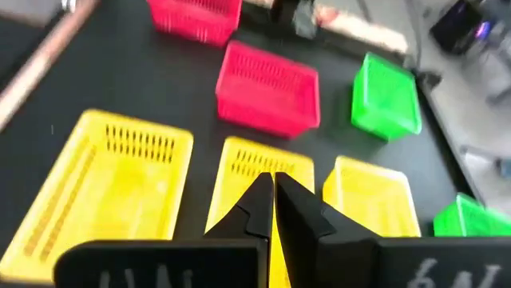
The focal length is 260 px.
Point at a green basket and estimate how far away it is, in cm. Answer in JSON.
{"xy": [391, 82], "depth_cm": 53.1}
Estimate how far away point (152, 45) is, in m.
0.42
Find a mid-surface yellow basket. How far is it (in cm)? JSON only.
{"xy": [249, 158], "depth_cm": 32.5}
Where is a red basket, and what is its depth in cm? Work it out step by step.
Location: (203, 20)
Endpoints: (154, 22), (238, 22)
Apparent size = 238 - 154 = 84 px
Actual size ≈ 14.4 cm
Distance = focal length · actual size / apparent size = 260 · 14.4 / 84 = 44.6 cm
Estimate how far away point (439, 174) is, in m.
0.48
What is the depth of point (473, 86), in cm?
271.2
